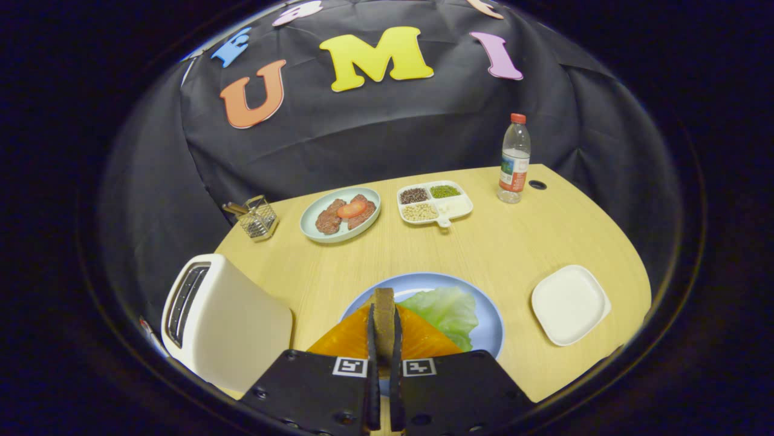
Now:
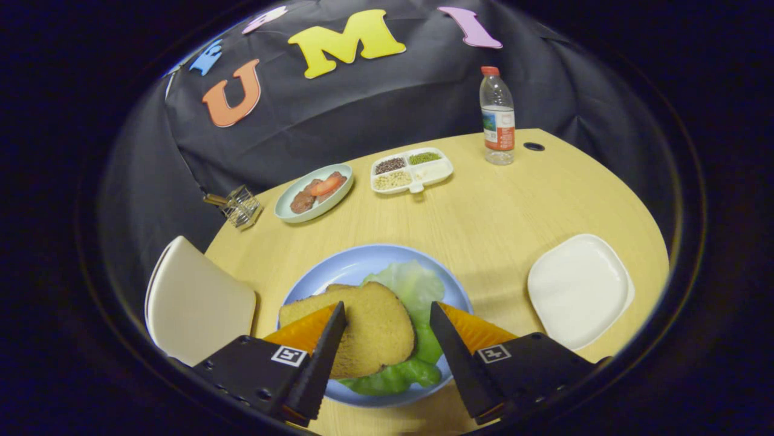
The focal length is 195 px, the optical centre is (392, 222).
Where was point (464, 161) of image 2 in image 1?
[480, 198]
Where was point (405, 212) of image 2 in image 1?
[433, 243]
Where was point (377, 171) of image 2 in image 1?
[403, 200]
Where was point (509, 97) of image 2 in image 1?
[528, 144]
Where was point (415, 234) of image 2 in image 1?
[445, 262]
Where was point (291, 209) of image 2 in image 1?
[316, 227]
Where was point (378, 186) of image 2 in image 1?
[406, 216]
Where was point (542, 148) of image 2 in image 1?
[544, 186]
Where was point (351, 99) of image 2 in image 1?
[374, 120]
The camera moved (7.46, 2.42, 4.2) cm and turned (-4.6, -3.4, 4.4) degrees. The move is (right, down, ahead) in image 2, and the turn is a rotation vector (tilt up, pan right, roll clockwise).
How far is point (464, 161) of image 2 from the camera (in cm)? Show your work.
Match in image 1: (480, 198)
Lens distortion: too large to triangulate
Estimated depth ~ 36.6 cm
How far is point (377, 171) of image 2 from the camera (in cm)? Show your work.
Match in image 1: (403, 200)
Lens distortion: too large to triangulate
Estimated depth ~ 40.3 cm
